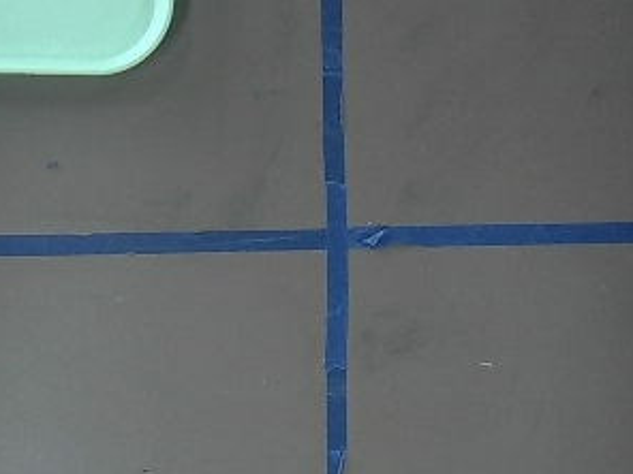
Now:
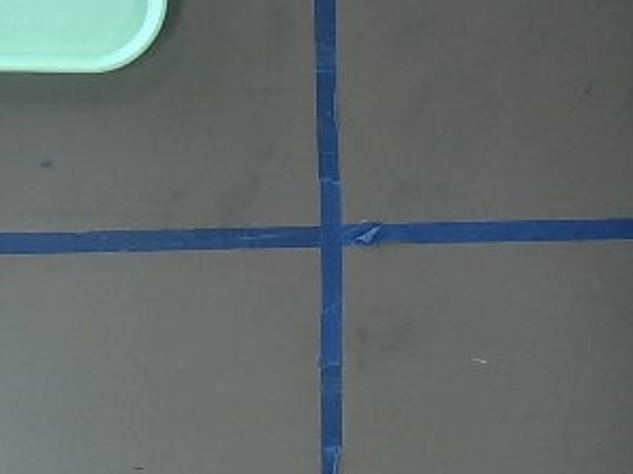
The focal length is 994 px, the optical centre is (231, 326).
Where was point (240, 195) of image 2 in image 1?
[246, 197]
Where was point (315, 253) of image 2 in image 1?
[321, 255]
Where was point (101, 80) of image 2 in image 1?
[107, 82]
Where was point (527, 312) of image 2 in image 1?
[533, 316]
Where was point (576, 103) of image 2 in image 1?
[583, 106]
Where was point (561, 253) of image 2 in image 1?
[567, 256]
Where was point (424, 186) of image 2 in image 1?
[430, 189]
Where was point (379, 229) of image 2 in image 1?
[385, 232]
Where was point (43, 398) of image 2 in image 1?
[48, 400]
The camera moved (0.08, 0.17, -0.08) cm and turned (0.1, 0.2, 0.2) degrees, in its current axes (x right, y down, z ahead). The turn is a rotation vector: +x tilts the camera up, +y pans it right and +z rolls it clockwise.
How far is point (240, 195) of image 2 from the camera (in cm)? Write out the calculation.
Match in image 1: (246, 197)
Lens distortion: small
With the camera's turn undone = (246, 197) rotated by (-0.1, -0.2, -0.2) degrees = (242, 199)
Parallax in y = 199 - 195 = 4 px, too small to triangulate
Depth: about 46.9 cm
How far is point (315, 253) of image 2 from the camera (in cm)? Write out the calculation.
Match in image 1: (321, 255)
Lens distortion: small
With the camera's turn undone = (321, 255) rotated by (-0.1, -0.2, -0.2) degrees = (317, 256)
Parallax in y = 256 - 253 = 3 px, too small to triangulate
Depth: about 47.3 cm
